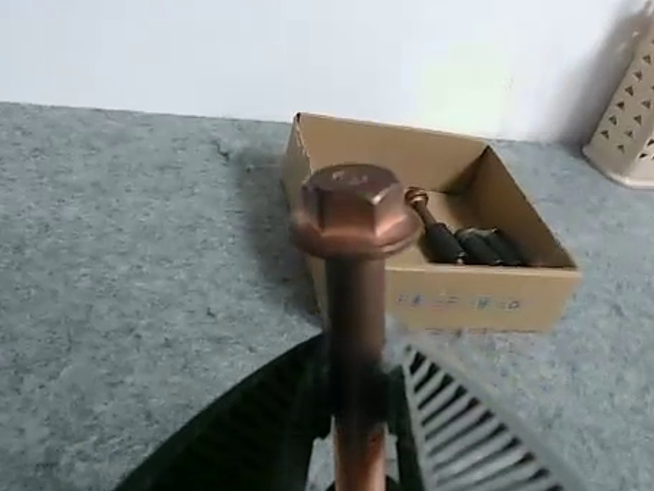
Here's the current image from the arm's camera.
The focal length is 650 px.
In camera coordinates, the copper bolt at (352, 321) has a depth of 107 millimeters.
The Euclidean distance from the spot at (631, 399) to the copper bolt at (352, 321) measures 331 millimeters.
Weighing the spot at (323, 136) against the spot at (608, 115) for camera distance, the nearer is the spot at (323, 136).
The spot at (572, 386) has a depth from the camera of 372 millimeters.
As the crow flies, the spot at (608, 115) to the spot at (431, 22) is 229 millimeters.
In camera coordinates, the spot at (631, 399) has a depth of 375 millimeters.
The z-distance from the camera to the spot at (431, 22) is 517 millimeters.
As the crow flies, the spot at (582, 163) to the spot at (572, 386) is 322 millimeters.
